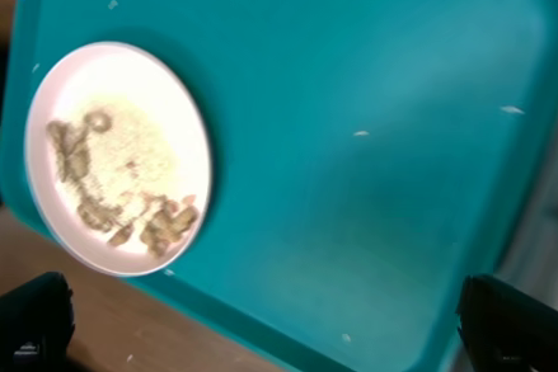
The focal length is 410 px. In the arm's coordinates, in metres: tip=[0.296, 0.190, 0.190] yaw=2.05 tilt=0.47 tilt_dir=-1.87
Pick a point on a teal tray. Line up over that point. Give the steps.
Teal tray: at (401, 39)
Going straight down, the gripper lands at: (366, 170)
Gap right in the picture ≈ 0.019 m
Gap up in the picture ≈ 0.084 m
Picture right, in the arm's axes = (cos(yaw), sin(yaw)) = (cos(2.05), sin(2.05)) = (-0.461, 0.887)
Picture up, in the arm's axes = (-sin(yaw), cos(yaw)) = (-0.887, -0.461)
Move = gap right · picture right + gap up · picture up = 0.019 · (-0.461, 0.887) + 0.084 · (-0.887, -0.461) = (-0.083, -0.022) m
Target = tip + move = (0.296, 0.190) + (-0.083, -0.022) = (0.213, 0.168) m
Length of the move = √((-0.083)² + (-0.022)²) = 0.086 m
Already lined up (within 0.02 m)? 0.086 ≥ 0.02, so no
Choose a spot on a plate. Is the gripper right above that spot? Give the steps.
Plate: at (107, 70)
Going straight down, the gripper lands at: (366, 170)
Gap right in the picture ≈ -0.206 m
Gap up in the picture ≈ 0.069 m
Picture right, in the arm's axes = (cos(yaw), sin(yaw)) = (cos(2.05), sin(2.05)) = (-0.461, 0.887)
Picture up, in the arm's axes = (-sin(yaw), cos(yaw)) = (-0.887, -0.461)
Move = gap right · picture right + gap up · picture up = -0.206 · (-0.461, 0.887) + 0.069 · (-0.887, -0.461) = (0.034, -0.215) m
Target = tip + move = (0.296, 0.190) + (0.034, -0.215) = (0.330, -0.025) m
Length of the move = √(0.034² + (-0.215)²) = 0.218 m
Lined up (within 0.02 m)? 0.218 ≥ 0.02, so no
